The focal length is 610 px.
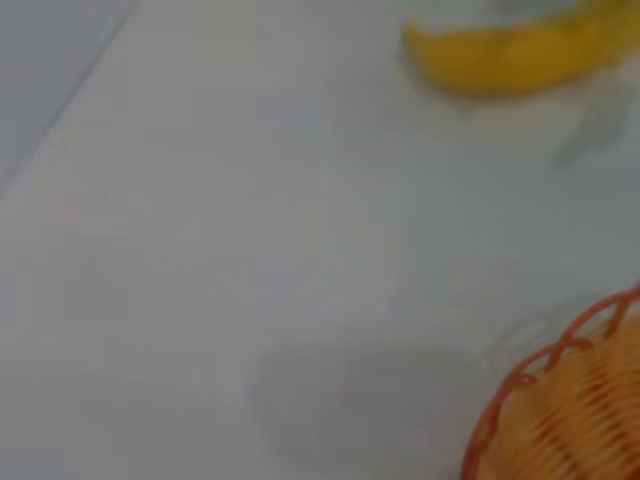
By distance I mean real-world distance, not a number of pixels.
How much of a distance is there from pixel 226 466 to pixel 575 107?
296 millimetres

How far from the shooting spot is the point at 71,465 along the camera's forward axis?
0.304 meters

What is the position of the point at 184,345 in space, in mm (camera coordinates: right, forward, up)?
(-70, 334, -56)

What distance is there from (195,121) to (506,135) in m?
0.218

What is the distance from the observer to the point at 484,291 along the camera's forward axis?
12.63 inches

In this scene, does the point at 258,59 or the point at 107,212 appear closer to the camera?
the point at 107,212

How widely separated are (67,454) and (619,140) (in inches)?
13.83

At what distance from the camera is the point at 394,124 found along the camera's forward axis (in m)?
0.408

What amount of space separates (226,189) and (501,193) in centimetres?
17.3

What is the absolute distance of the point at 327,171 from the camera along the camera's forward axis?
39.4cm

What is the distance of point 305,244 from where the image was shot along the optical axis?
361 mm

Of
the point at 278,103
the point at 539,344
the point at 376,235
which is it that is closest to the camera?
the point at 539,344

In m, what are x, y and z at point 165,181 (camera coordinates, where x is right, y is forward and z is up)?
(-0.101, 0.416, 0.042)

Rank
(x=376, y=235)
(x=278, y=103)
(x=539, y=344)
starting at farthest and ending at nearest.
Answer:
1. (x=278, y=103)
2. (x=376, y=235)
3. (x=539, y=344)

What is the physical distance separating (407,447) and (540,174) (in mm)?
181

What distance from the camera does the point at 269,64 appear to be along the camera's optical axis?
47.3cm

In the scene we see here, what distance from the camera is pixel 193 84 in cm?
47.6

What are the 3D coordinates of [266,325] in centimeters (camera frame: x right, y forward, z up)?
(-2.6, 33.3, -4.5)

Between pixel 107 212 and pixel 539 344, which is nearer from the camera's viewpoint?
pixel 539 344

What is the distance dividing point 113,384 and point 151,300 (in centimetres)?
5.3

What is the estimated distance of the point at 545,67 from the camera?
38.9 centimetres

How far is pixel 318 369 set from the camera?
312 millimetres
